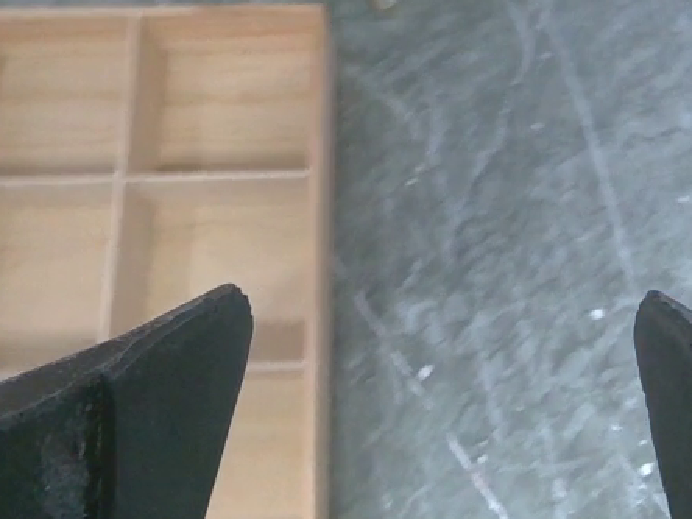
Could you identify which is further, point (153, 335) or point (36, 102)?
point (36, 102)

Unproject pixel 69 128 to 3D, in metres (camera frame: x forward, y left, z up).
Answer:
(0.470, 0.176, 0.086)

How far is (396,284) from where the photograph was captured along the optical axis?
422 mm

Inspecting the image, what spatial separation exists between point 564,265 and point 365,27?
21.6 centimetres

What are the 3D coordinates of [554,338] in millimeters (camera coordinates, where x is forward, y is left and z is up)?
(401, -128, -49)

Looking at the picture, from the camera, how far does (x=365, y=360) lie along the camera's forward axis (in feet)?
1.357

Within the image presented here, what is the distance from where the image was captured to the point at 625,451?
380 mm

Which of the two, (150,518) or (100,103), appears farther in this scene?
(100,103)

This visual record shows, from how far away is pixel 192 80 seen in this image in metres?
0.467

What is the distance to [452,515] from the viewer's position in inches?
15.22

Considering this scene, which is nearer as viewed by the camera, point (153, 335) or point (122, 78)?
point (153, 335)

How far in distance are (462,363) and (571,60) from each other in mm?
222

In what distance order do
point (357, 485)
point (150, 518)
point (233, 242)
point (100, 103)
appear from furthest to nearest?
point (100, 103)
point (233, 242)
point (357, 485)
point (150, 518)

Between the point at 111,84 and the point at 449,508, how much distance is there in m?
0.345

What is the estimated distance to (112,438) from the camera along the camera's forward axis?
10.0 centimetres

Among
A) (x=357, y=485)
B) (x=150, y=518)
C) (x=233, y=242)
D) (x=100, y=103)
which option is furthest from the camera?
(x=100, y=103)

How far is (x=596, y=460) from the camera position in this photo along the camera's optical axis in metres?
0.382

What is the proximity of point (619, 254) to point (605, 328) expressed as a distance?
4.8cm

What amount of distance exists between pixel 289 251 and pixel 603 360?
20.5cm

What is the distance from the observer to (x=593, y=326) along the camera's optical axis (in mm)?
399

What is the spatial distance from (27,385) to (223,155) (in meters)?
0.365

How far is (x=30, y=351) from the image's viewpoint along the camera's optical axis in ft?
1.432

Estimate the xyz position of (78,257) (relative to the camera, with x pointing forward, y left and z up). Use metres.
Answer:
(0.446, 0.160, 0.002)
